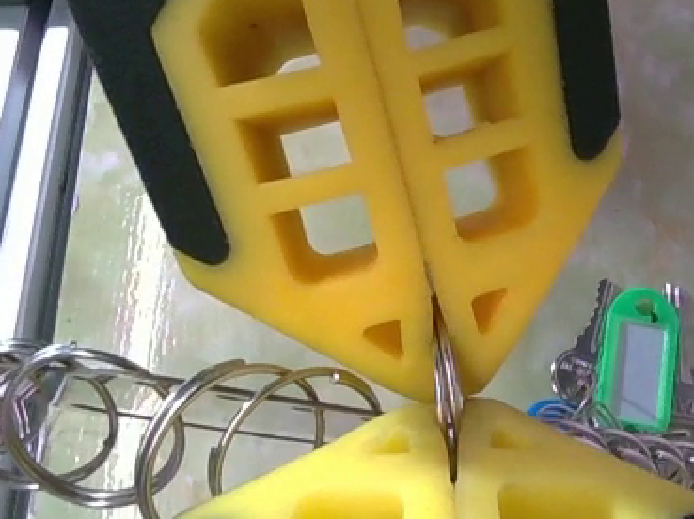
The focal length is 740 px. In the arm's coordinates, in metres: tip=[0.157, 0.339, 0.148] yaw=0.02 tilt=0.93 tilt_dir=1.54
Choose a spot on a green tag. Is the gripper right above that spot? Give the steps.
Green tag: at (640, 335)
Spot straight below the gripper: (423, 499)
Offset right in the picture ≈ 0.065 m
Offset up in the picture ≈ 0.043 m
Picture right, in the arm's axes = (cos(yaw), sin(yaw)) = (cos(0.02), sin(0.02)) = (1.000, 0.020)
Picture up, in the arm's axes = (-sin(yaw), cos(yaw)) = (-0.020, 1.000)
Move = offset right × picture right + offset up × picture up = 0.065 × (1.000, 0.020) + 0.043 × (-0.020, 1.000) = (0.064, 0.044) m
New position = tip + move = (0.157, 0.339) + (0.064, 0.044) = (0.221, 0.383) m
Distance to move = √(0.064² + 0.044²) = 0.078 m
Lined up (within 0.02 m)? 0.078 ≥ 0.02, so no
